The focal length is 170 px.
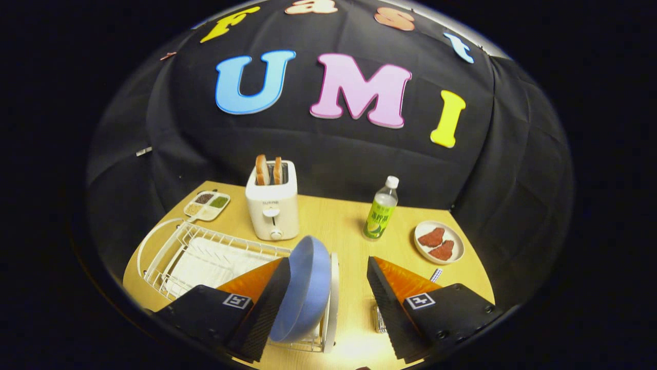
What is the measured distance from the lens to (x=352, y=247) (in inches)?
16.15

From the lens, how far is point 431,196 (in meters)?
0.742

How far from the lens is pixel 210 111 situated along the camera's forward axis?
0.432m

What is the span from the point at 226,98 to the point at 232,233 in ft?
1.716

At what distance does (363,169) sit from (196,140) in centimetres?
70.9

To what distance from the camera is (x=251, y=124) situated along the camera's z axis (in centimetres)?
49.0

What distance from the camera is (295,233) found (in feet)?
1.317

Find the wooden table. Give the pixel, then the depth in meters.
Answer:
[334, 226], 0.476 meters

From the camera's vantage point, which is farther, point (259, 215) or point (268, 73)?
point (268, 73)

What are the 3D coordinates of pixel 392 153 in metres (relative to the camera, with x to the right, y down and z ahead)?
(0.227, -0.164, 0.594)

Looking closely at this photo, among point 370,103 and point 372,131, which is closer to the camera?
point 370,103

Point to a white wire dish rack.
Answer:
[205,252]

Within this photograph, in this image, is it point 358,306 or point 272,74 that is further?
point 272,74

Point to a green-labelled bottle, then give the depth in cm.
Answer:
(381, 213), 38.0 cm

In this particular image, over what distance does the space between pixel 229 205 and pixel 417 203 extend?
2.630 ft

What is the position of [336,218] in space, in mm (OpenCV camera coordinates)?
(10, 93, 510)

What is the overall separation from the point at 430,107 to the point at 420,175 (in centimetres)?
33.8

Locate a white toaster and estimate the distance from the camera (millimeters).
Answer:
(271, 210), 327 millimeters

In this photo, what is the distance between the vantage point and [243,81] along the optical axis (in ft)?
1.283

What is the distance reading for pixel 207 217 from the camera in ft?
1.324

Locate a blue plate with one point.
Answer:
(308, 288)

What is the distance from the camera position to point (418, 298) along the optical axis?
0.064 metres

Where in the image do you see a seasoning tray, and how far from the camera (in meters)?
[207, 204], 0.448 meters
